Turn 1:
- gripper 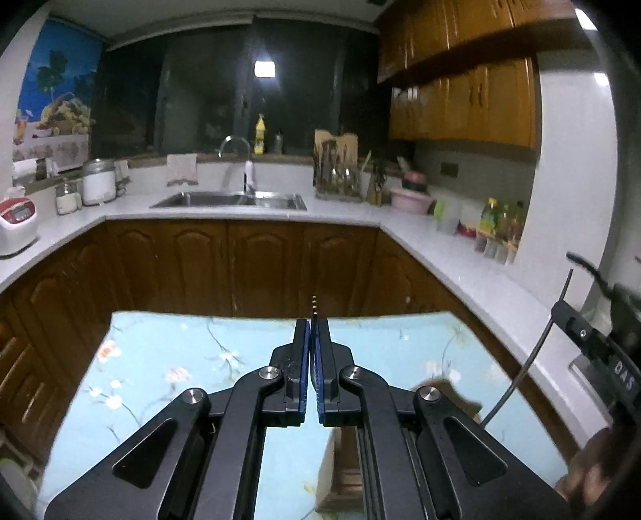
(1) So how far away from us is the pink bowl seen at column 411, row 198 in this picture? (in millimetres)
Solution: 1396
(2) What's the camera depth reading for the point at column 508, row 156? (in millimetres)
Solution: 749
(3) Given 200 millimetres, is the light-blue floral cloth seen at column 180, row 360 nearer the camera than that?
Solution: no
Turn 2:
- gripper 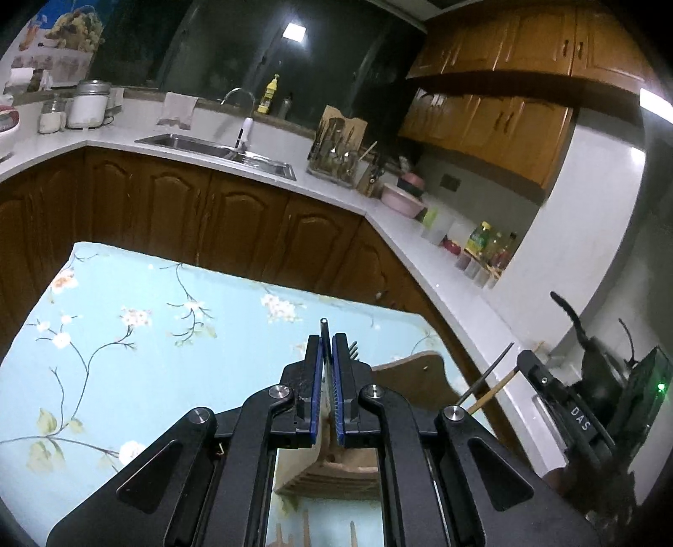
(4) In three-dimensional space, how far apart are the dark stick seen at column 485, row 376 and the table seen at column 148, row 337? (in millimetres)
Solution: 395
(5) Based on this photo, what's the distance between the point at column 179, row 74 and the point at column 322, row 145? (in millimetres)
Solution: 1149
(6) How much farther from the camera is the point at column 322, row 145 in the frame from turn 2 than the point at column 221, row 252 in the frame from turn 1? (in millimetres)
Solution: 175
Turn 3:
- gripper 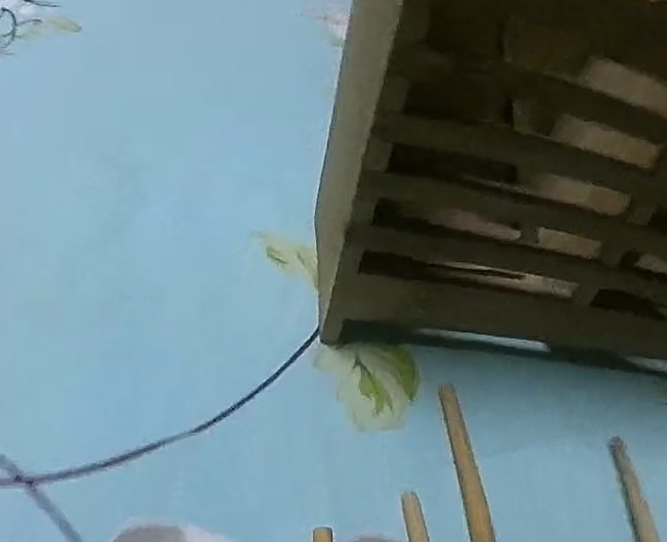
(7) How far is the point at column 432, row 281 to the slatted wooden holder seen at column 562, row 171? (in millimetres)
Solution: 44
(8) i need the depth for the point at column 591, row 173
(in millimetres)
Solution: 136
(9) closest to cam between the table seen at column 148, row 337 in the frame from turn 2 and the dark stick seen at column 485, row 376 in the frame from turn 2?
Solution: dark stick
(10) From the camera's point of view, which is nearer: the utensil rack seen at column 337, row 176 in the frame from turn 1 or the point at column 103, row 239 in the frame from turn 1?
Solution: point at column 103, row 239 in the frame from turn 1
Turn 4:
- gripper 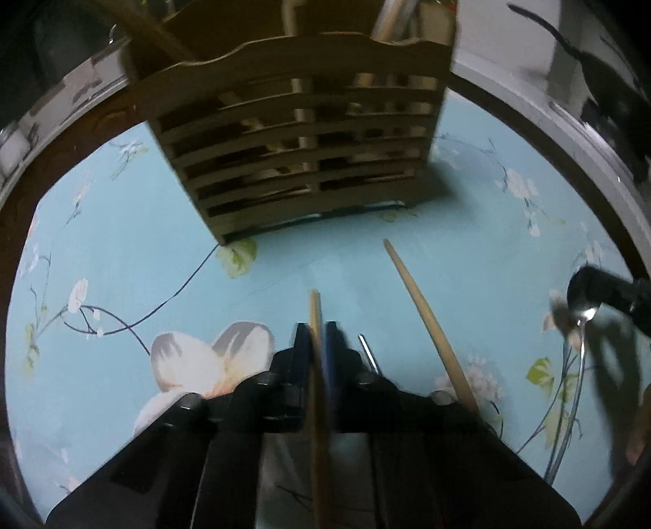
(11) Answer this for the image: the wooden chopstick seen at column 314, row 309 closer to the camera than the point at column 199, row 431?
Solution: no
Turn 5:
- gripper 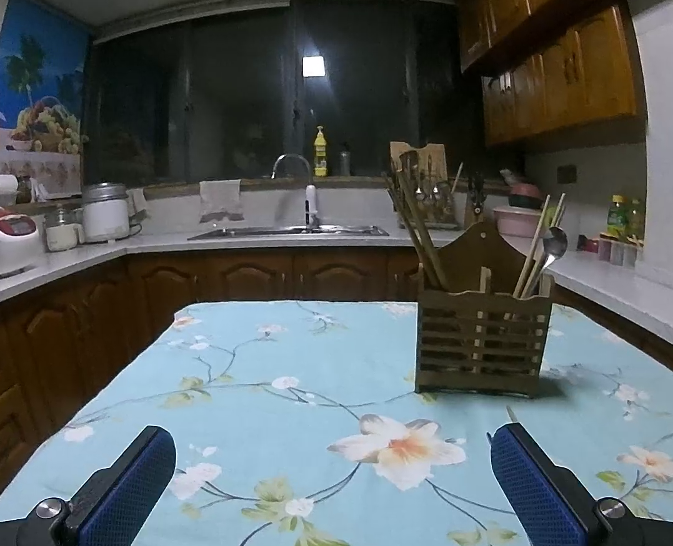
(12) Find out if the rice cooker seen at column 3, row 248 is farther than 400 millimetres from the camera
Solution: yes
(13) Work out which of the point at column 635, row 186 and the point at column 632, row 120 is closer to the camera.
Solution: point at column 632, row 120
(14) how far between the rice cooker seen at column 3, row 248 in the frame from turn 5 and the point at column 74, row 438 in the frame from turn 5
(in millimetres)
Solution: 989
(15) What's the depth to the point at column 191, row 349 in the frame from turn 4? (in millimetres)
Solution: 125
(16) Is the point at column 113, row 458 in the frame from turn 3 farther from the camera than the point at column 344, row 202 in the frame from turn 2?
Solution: no
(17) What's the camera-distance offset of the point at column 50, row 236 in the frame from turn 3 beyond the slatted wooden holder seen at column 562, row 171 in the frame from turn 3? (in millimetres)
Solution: 46
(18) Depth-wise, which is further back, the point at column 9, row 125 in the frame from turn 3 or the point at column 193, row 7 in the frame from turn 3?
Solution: point at column 193, row 7 in the frame from turn 3
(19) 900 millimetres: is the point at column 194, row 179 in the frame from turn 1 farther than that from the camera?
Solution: yes
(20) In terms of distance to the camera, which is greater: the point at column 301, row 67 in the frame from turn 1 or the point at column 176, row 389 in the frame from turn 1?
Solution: point at column 301, row 67 in the frame from turn 1
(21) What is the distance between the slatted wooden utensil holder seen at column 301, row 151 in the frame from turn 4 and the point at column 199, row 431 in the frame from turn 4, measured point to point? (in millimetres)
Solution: 125
